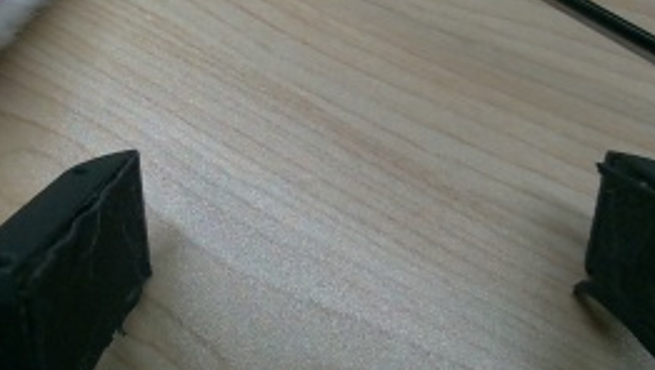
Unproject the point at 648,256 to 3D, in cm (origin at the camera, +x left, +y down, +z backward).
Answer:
(-4.4, 1.0, -7.6)

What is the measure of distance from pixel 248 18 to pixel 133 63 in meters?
0.03

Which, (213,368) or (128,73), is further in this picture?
(128,73)

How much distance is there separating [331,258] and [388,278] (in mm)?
11

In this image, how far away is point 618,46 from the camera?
0.12m

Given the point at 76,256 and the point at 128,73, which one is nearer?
the point at 76,256

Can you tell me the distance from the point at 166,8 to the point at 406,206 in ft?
0.24

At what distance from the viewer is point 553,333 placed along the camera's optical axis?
0.320 feet

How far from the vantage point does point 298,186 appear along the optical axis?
0.11 metres

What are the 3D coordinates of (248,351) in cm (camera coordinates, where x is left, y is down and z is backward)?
(1.4, 2.9, -9.6)

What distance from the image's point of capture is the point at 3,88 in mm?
119

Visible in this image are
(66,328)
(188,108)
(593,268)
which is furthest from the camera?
(188,108)

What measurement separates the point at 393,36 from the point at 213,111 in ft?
0.15

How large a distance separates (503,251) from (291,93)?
54 mm

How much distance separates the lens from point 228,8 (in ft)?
0.42

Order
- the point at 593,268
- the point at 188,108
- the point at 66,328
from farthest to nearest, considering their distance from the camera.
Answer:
the point at 188,108
the point at 593,268
the point at 66,328

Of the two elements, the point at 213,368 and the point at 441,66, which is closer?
the point at 213,368

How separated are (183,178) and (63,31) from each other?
0.05m

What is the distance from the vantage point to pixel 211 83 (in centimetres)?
11.9

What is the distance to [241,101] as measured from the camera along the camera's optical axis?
11.7 centimetres

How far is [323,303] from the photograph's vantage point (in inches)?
3.92

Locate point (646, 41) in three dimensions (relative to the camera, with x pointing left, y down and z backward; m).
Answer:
(-0.073, -0.033, -0.123)

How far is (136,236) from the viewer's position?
0.271 feet
